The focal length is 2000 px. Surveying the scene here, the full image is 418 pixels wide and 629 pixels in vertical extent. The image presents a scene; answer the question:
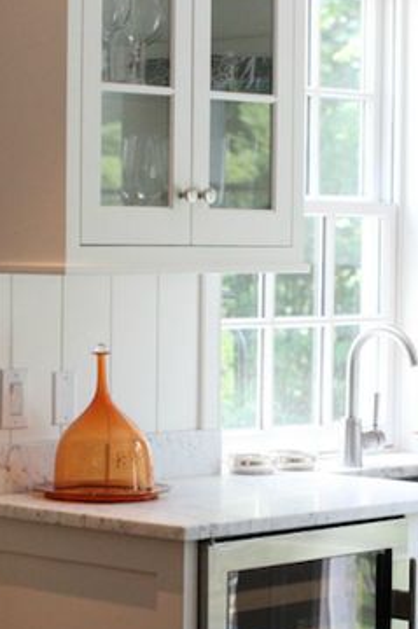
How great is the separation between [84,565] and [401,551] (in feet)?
2.19

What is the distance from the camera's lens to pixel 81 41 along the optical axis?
381cm

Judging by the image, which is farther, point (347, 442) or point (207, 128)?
point (347, 442)

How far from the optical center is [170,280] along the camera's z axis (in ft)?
14.4

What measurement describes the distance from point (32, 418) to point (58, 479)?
17 cm

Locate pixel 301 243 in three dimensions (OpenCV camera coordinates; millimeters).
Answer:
(196, -150, 4238)

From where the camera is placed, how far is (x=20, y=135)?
3.89m

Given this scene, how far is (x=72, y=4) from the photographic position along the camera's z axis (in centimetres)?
379

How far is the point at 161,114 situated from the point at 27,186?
309mm

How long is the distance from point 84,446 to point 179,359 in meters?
0.47

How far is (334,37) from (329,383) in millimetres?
868

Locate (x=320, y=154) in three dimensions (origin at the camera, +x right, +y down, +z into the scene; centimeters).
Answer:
(28, -40, 503)

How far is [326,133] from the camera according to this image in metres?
5.04

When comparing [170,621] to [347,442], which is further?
[347,442]

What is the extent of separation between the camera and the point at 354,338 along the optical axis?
16.8ft

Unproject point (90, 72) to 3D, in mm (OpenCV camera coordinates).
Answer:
(-225, -459, 3829)

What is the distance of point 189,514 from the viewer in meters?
3.79

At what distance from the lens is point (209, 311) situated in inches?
175

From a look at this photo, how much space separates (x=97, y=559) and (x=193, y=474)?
63 centimetres

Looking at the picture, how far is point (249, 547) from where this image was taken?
12.3 ft

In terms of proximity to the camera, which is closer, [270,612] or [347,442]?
[270,612]
